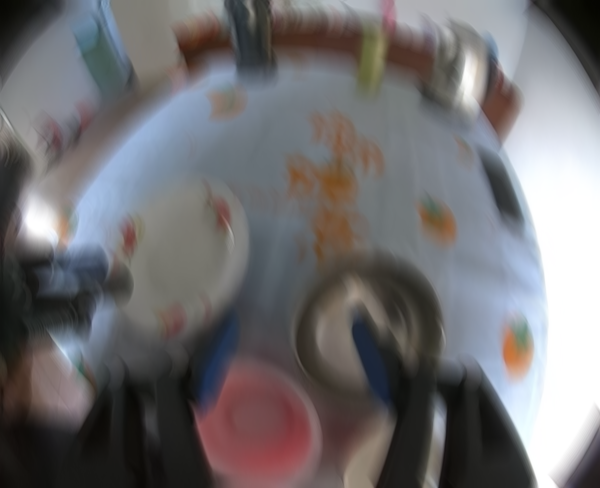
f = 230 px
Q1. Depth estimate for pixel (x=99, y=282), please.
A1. 12.5 centimetres

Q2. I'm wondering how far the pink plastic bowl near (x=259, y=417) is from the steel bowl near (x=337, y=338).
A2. 11.2 centimetres

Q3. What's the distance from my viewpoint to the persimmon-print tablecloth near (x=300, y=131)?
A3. 35.0 centimetres

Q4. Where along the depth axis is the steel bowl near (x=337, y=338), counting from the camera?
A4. 20.2 centimetres

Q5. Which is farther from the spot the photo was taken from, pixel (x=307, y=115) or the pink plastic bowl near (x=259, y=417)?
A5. pixel (x=307, y=115)

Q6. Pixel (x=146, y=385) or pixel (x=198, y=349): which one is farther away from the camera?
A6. pixel (x=198, y=349)

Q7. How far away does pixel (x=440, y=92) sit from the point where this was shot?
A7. 36.5 centimetres

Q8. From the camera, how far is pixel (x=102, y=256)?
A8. 16.7 centimetres

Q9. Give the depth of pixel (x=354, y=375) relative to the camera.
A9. 17.8 centimetres

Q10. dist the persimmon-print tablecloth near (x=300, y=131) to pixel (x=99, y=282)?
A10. 35.8 centimetres

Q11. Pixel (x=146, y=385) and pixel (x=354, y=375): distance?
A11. 16.9 centimetres

